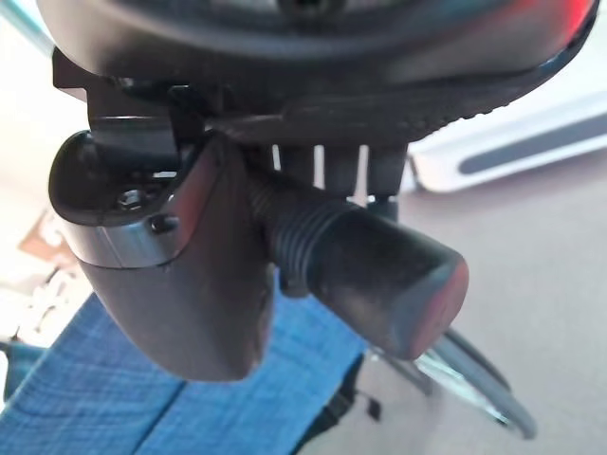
* **3D distance between the point at (x=255, y=197) and the point at (x=278, y=129) (cm):** 2.9
* **distance the point at (x=310, y=170) to the point at (x=316, y=131) (cm):** 4.8
* **closest between the point at (x=310, y=170) and the point at (x=269, y=300):** point at (x=269, y=300)
* **the point at (x=316, y=131) distance to camera (cm):** 7.0
* **depth at the point at (x=255, y=197) (cm):** 9.2
